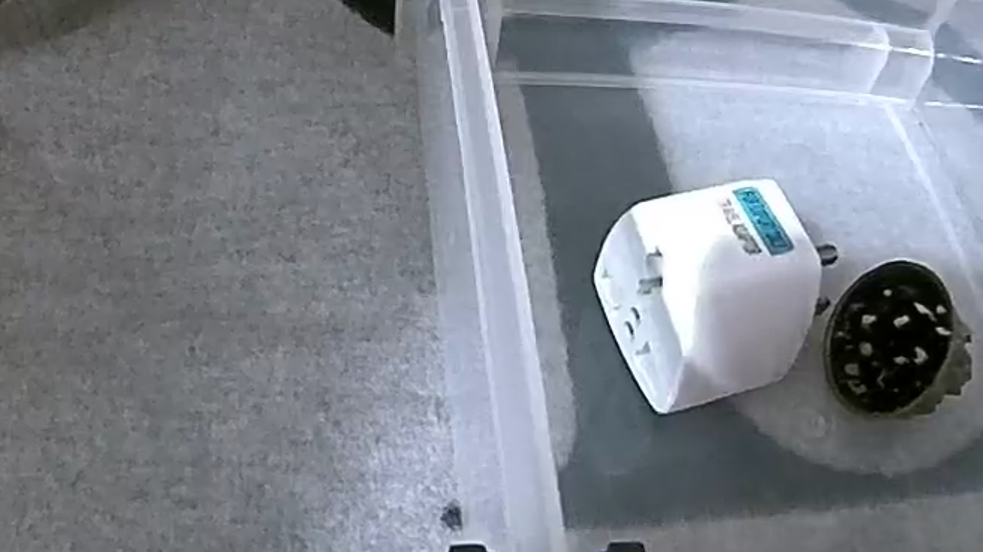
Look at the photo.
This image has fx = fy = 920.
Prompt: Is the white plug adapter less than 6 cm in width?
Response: Yes.

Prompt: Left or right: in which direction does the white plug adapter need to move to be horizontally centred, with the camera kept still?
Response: Left.

